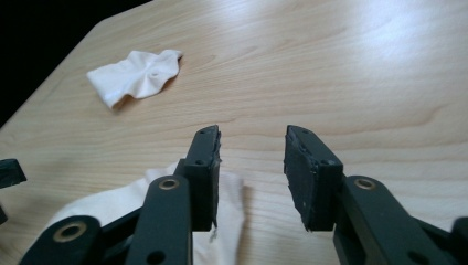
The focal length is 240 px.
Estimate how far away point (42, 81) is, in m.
0.553
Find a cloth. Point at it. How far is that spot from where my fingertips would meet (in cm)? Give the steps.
Where the fingertips would meet: at (252, 146), depth ≈ 11.2 cm
Cloth: at (134, 77), depth ≈ 29.1 cm
Forward = object depth − fingertip depth = 29.1 − 11.2 = 17.9 cm
Right of the fingertips ≈ -13.0 cm
Down from the fingertips ≈ -7.3 cm
Straight-line distance = √(forward² + right² + down²) = √(17.9² + (-13.0)² + (-7.3)²) = 23.3 cm
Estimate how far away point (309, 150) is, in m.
0.080
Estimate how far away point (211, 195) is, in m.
0.076
